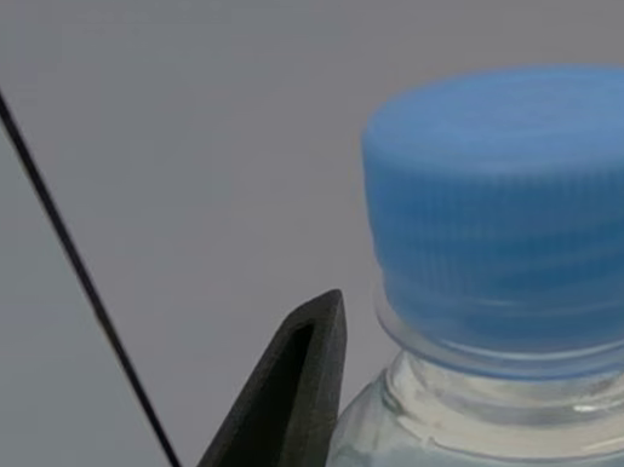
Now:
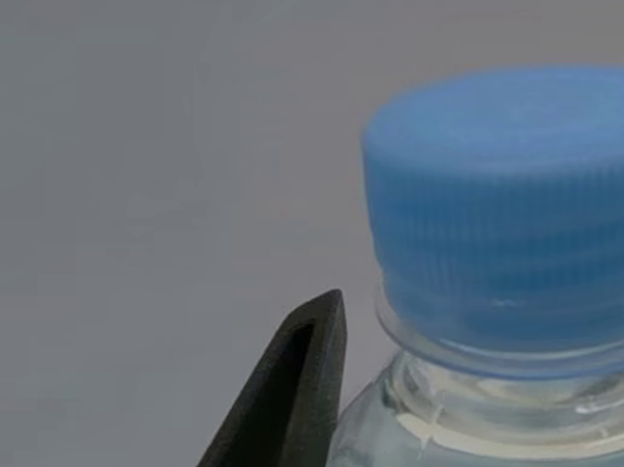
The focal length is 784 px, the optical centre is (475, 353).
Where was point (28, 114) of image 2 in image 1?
[227, 157]
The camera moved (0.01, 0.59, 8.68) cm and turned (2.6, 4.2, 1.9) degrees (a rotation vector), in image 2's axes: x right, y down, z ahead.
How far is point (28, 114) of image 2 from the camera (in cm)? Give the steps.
In image 1: (227, 157)
Lens distortion: small
Corrected for the turn = (227, 157) rotated by (-2.6, -4.2, -1.9) degrees = (159, 199)
Parallax in x = 159 - 28 = 131 px
Pixels from centre = 159 - 475 = -316 px
Depth = (focal length · move right - pixels from centre · move ahead) / parallax = (784 · 0.01 - (-316) · 8.68) / 131 = (7.84 - (-2742.88)) / 131 = 2750.72 / 131 = 21.0 cm
